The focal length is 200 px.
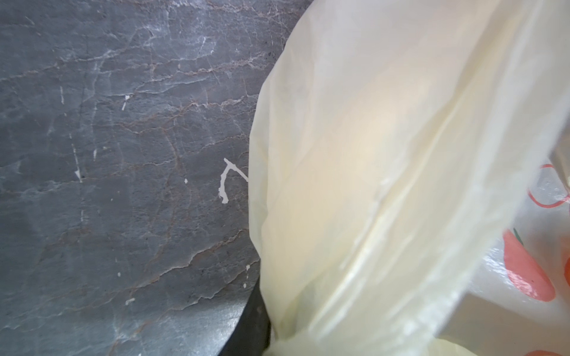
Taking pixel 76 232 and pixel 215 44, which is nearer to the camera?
pixel 76 232

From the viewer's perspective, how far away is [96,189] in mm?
111

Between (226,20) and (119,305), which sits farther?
(226,20)

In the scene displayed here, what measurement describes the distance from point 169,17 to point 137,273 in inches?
5.78

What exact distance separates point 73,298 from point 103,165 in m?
0.066

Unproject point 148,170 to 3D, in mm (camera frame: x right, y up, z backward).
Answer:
(-80, 0, -117)

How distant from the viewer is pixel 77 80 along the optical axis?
0.115 metres

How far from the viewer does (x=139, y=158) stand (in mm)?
117

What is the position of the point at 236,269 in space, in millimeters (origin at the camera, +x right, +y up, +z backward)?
(-29, -55, -121)

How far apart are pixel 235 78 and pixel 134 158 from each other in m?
0.076

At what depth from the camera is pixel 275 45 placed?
13.9 centimetres

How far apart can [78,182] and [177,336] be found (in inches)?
3.81

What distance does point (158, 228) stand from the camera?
0.115 m

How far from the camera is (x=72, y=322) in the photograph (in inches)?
4.08

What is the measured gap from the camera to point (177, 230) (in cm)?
11.7

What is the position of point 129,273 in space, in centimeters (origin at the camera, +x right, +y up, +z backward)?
(-8.6, -5.3, -11.0)

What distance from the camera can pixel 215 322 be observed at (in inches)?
4.56

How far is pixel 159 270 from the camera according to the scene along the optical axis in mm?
113

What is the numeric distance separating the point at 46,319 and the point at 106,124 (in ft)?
0.323

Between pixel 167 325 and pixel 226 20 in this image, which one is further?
pixel 226 20

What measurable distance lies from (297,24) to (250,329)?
0.547 feet
